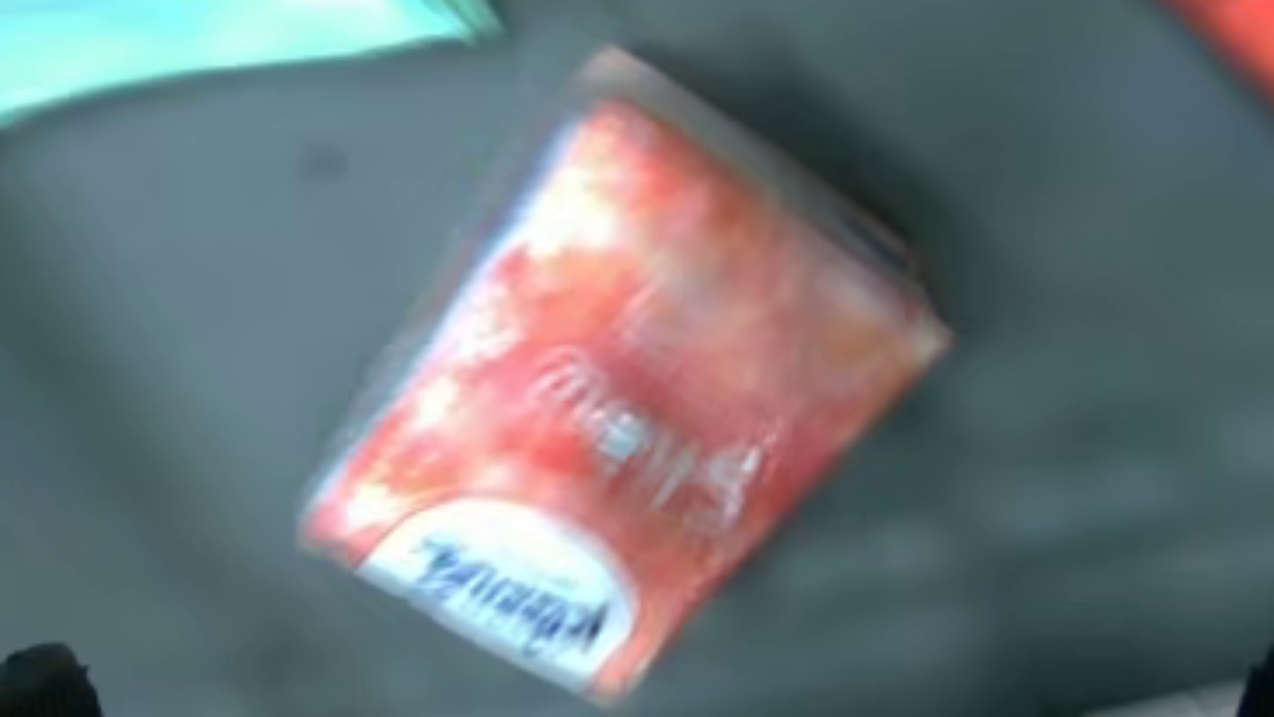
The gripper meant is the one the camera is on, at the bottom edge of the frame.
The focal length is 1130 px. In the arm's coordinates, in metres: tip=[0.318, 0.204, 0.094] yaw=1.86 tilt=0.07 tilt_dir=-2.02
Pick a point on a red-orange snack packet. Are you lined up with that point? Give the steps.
Red-orange snack packet: pixel (687, 332)
Going straight down, the gripper lands at: (697, 422)
Gap right in the image: about -0.001 m
Gap up in the image: about 0.012 m
Image right, in the arm's axes = (cos(yaw), sin(yaw)) = (cos(1.86), sin(1.86)) = (-0.285, 0.958)
Image up, in the arm's axes = (-sin(yaw), cos(yaw)) = (-0.958, -0.285)
Move = gap right * image right + gap up * image up = -0.001 * (-0.285, 0.958) + 0.012 * (-0.958, -0.285) = (-0.011, -0.004) m
Target = tip + move = (0.318, 0.204) + (-0.011, -0.004) = (0.307, 0.200) m
Length of the move = sqrt((-0.011)^2 + (-0.004)^2) = 0.012 m
Lined up (within 0.02 m)? 0.012 < 0.02, so yes
